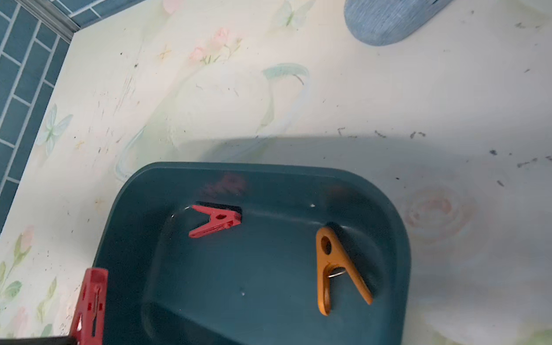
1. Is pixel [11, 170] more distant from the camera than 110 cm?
No.
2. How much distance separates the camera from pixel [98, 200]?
38.1 cm.
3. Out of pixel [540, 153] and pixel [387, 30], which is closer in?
Pixel [540, 153].
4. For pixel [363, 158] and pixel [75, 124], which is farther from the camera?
Pixel [75, 124].
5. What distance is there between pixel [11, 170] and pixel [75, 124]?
21.9 cm.
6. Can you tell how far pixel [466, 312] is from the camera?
19.1 cm.
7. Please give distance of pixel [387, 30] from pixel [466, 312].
19.5 cm.
